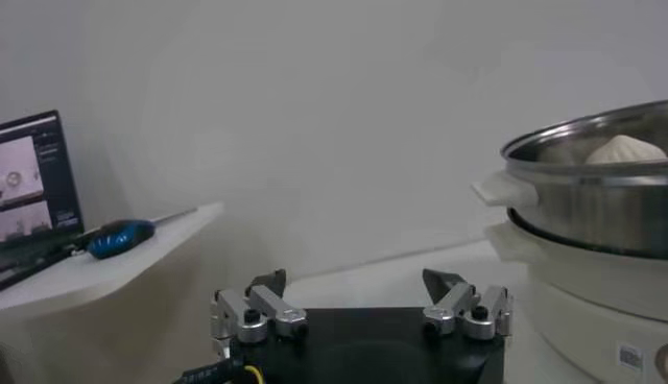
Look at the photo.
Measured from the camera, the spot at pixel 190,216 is 59.3 cm away.
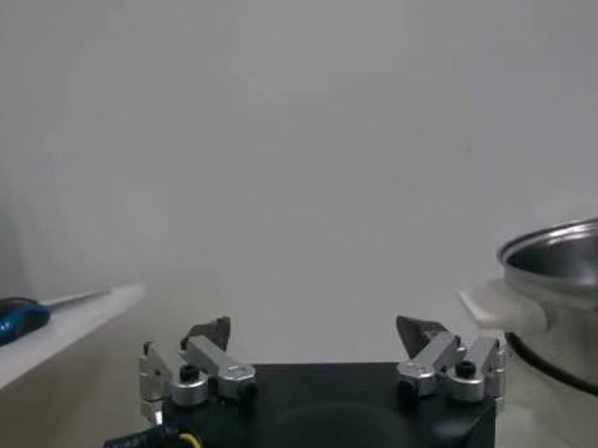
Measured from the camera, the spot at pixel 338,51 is 63.6 cm away.
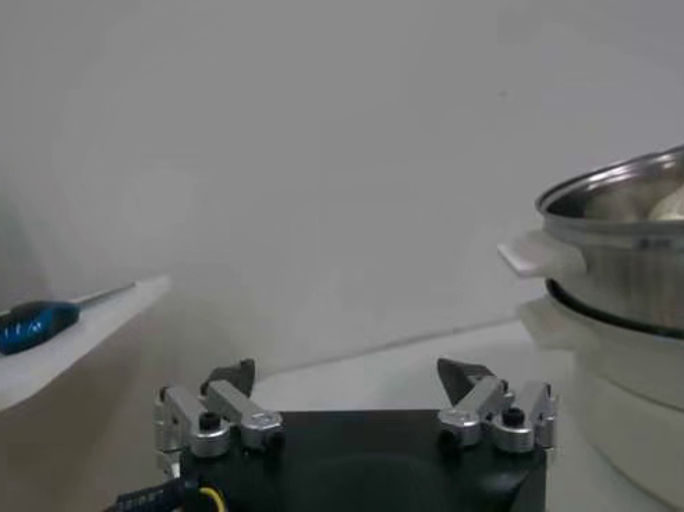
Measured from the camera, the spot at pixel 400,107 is 65.1 cm away.
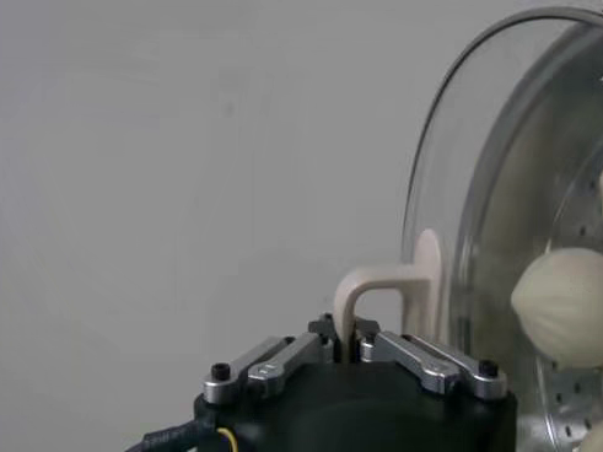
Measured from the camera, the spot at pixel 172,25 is 50.0 cm away.
